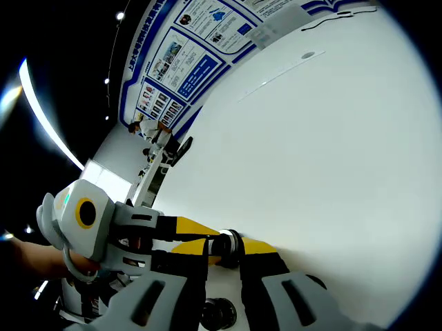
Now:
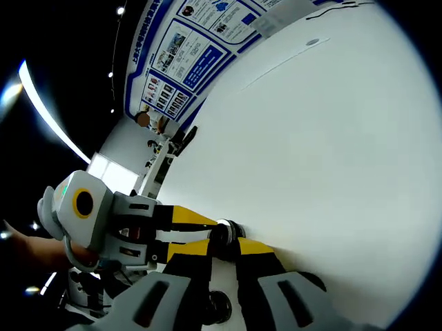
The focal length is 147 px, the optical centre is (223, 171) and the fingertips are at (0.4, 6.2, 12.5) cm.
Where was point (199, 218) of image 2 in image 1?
[203, 229]
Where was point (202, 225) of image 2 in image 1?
[206, 235]
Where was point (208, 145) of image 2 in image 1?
[205, 155]
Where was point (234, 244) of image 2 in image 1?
[237, 252]
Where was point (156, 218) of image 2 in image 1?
[159, 229]
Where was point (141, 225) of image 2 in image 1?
[142, 235]
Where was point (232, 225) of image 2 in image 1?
[234, 235]
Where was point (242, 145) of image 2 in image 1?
[240, 156]
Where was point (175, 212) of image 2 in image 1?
[179, 222]
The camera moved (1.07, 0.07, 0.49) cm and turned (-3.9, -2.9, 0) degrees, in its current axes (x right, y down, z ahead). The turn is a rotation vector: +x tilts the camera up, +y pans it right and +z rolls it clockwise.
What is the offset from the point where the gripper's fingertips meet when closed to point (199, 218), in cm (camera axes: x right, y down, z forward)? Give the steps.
Same point in image 1: (203, 229)
Lens distortion: small
With the camera's turn undone = (203, 229) rotated by (3.9, 2.9, 0) degrees = (211, 217)
Shift in x = 211 - 199 = 12 px
Pixels from centre = 211 - 223 = -12 px
Depth = (focal length · move right - pixels from centre · move ahead) / shift = (147 · 1.07 - (-12) · 0.49) / 12 = (157.29 - (-5.88)) / 12 = 163.17 / 12 = 13.6 cm
Right of the camera ≈ -2.3 cm
Down from the camera ≈ 4.6 cm
From the fingertips = (right, down, depth) - fingertips = (-2.3, 4.6, 13.6) - (0.4, 6.2, 12.5) = (-2.7, -1.6, 1.1) cm
Between the fingers? maybe
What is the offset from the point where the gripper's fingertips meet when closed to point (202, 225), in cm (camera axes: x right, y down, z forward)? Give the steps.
Same point in image 1: (206, 235)
Lens distortion: small
With the camera's turn undone = (206, 235) rotated by (3.9, 2.9, 0) degrees = (214, 223)
Shift in x = 214 - 202 = 12 px
Pixels from centre = 214 - 223 = -9 px
Depth = (focal length · move right - pixels from centre · move ahead) / shift = (147 · 1.07 - (-9) · 0.49) / 12 = (157.29 - (-4.41)) / 12 = 161.7 / 12 = 13.5 cm
Right of the camera ≈ -2.0 cm
Down from the camera ≈ 5.2 cm
From the fingertips = (right, down, depth) - fingertips = (-2.0, 5.2, 13.5) - (0.4, 6.2, 12.5) = (-2.4, -1.0, 1.0) cm
Between the fingers? maybe
